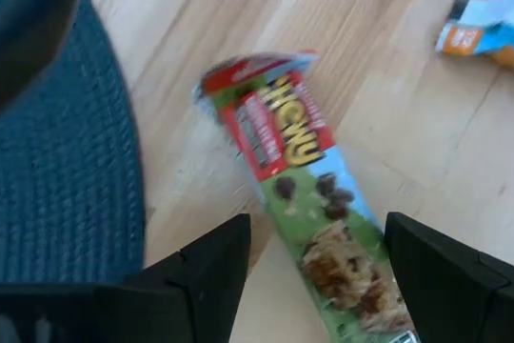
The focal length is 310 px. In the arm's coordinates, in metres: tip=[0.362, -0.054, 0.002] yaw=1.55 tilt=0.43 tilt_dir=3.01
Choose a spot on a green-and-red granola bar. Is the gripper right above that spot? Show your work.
Green-and-red granola bar: at (305, 186)
Spot straight below the gripper: (320, 228)
Error right in the image ≈ -0.006 m
Error up in the image ≈ 0.015 m
Image right, in the arm's axes = (cos(yaw), sin(yaw)) = (cos(1.55), sin(1.55)) = (0.021, 1.000)
Image up, in the arm's axes = (-sin(yaw), cos(yaw)) = (-1.000, 0.021)
Move = error right × image right + error up × image up = -0.006 × (0.021, 1.000) + 0.015 × (-1.000, 0.021) = (-0.015, -0.006) m
New position = tip + move = (0.362, -0.054) + (-0.015, -0.006) = (0.347, -0.060) m
Length of the move = √((-0.015)² + (-0.006)²) = 0.016 m
Lined up (within 0.02 m)? 0.016 < 0.02, so yes
